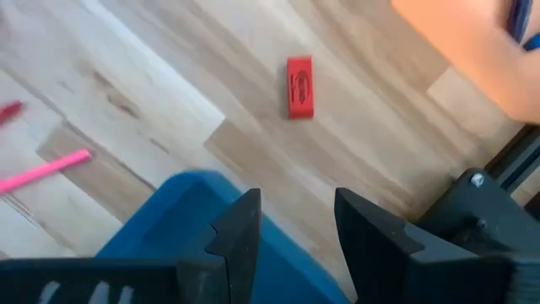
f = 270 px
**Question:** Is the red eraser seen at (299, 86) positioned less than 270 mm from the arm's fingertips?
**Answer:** Yep.

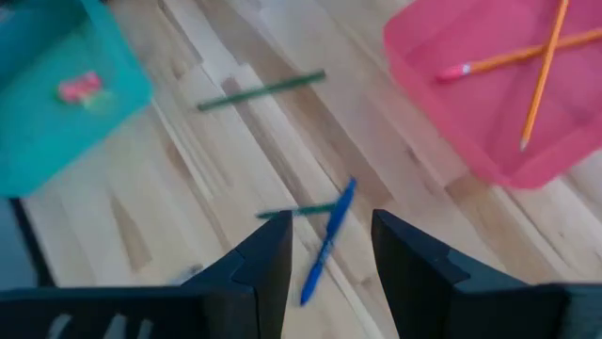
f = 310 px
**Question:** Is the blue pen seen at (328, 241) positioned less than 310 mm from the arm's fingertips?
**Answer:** Yep.

